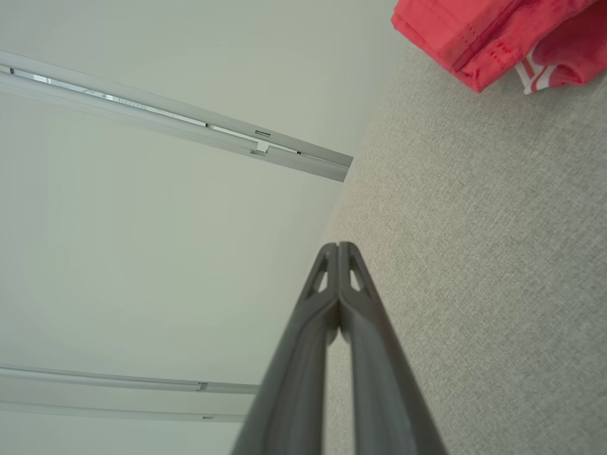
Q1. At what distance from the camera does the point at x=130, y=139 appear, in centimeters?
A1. 73.0 cm

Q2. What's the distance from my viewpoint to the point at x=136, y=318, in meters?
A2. 1.055 m

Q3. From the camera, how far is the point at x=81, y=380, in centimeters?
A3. 111.8 cm

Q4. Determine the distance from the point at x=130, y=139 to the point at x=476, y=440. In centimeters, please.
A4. 81.2 cm

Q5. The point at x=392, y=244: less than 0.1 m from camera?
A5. nope

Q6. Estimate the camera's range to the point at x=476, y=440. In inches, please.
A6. 6.4 in

